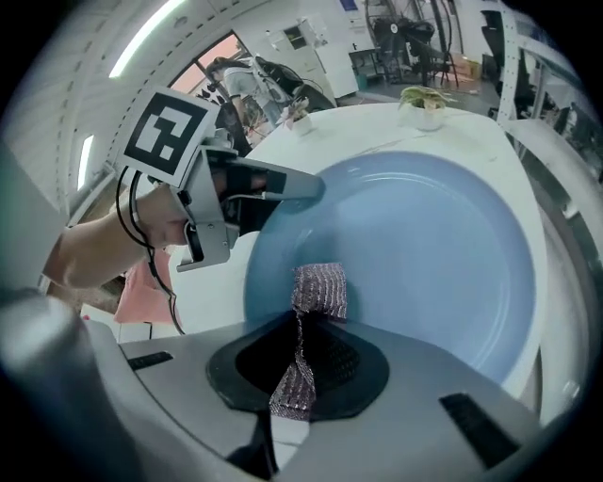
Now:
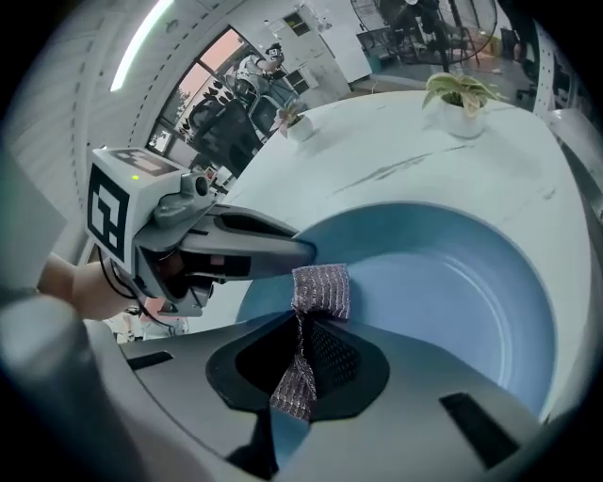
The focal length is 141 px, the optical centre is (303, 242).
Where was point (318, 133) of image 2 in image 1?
[316, 130]
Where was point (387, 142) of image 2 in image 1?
[370, 135]
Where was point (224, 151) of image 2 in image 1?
hidden
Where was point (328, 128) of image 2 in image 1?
[323, 127]
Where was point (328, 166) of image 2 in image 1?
[326, 150]
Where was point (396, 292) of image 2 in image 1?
[386, 210]
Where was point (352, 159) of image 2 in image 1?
[345, 145]
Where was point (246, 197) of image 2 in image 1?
hidden
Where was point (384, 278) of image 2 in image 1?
[377, 204]
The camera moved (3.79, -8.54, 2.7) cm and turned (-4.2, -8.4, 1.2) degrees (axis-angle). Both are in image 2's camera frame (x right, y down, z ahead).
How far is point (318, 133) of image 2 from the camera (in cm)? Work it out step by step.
Same point in image 1: (316, 130)
Lens distortion: too large to triangulate
Depth by eye ~ 26.0 cm
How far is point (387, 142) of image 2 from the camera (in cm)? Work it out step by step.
Same point in image 1: (370, 135)
Lens distortion: too large to triangulate
Depth by eye ~ 15.4 cm
